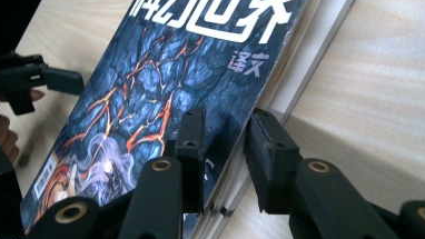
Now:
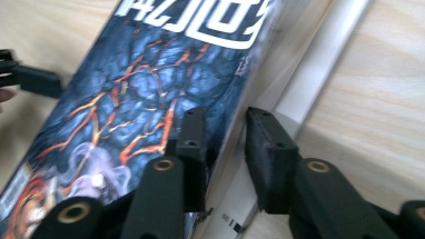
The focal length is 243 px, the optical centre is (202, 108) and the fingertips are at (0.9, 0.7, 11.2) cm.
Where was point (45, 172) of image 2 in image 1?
[68, 160]
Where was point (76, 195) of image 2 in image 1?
[91, 179]
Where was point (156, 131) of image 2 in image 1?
[156, 121]
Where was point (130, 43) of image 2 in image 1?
[139, 41]
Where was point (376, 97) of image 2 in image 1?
[366, 71]
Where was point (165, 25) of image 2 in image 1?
[168, 21]
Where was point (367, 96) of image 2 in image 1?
[356, 72]
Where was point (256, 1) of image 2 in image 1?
out of view
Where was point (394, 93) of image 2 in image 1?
[385, 64]
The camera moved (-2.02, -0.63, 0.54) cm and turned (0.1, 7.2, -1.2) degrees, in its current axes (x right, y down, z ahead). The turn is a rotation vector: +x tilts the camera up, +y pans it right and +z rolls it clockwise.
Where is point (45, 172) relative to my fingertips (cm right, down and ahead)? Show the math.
In image 1: (68, 160)
Lens distortion: small
Corrected for the turn = (68, 160) rotated by (-0.1, -7.2, 1.2) degrees = (24, 161)
Disparity in x = 24 - 45 = -21 px
Pixels from centre = 24 - 202 = -178 px
Depth = (focal length * move right - pixels from centre * move ahead) / disparity = (243 * (-2.02) - (-178) * 0.54) / (-21) = (-490.86 - (-96.12)) / (-21) = -394.74 / (-21) = 18.8 cm
Right of the camera ≈ -12.3 cm
Down from the camera ≈ 5.0 cm
Offset = (right, down, depth) - fingertips = (-12.3, 5.0, 18.8) - (0.9, 0.7, 11.2) = (-13.2, 4.3, 7.6) cm
Would the fingertips close on that exact spot? no
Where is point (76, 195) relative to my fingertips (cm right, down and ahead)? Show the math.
In image 1: (91, 179)
Lens distortion: small
Corrected for the turn = (91, 179) rotated by (-0.1, -7.2, 1.2) degrees = (50, 182)
Disparity in x = 50 - 76 = -26 px
Pixels from centre = 50 - 202 = -152 px
Depth = (focal length * move right - pixels from centre * move ahead) / disparity = (243 * (-2.02) - (-152) * 0.54) / (-26) = (-490.86 - (-82.08)) / (-26) = -408.78 / (-26) = 15.7 cm
Right of the camera = (x - centre x) * depth / focal length = (76 - 202) * 15.7 / 243 = -8.1 cm
Down from the camera = (y - centre y) * depth / focal length = (195 - 108) * 15.7 / 243 = 5.6 cm
Offset = (right, down, depth) - fingertips = (-8.1, 5.6, 15.7) - (0.9, 0.7, 11.2) = (-9.0, 4.9, 4.5) cm
Would the fingertips close on that exact spot? no
